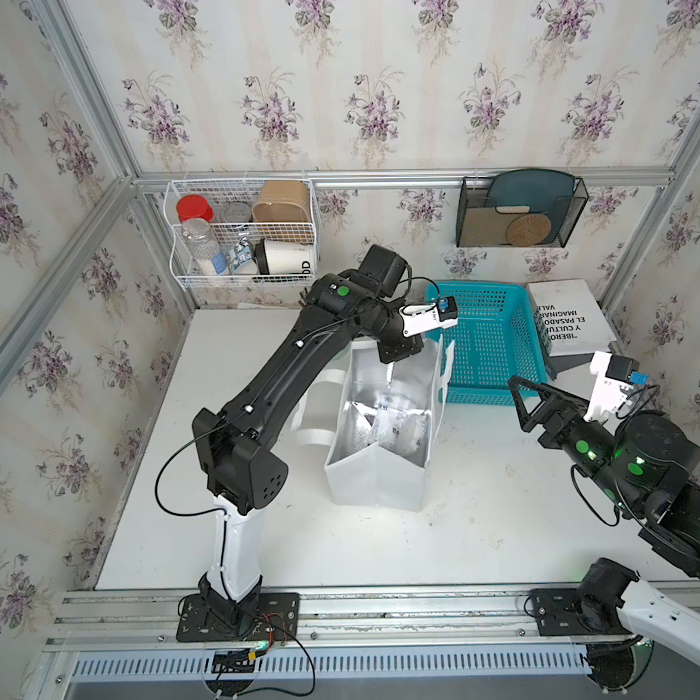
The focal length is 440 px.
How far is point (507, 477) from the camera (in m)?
0.912
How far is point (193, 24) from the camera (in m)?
0.770
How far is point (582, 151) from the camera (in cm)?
95.5
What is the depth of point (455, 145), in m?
0.947
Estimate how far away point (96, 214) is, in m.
0.848
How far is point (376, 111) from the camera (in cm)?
89.2
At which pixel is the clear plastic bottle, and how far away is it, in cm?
(202, 248), 93.3 cm
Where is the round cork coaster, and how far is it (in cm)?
(523, 230), 99.3 cm
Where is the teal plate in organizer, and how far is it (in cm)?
(535, 192), 94.5 cm
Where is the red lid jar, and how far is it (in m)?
(190, 206), 0.940 m
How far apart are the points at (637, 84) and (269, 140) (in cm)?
74.8
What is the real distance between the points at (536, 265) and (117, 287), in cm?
102.8
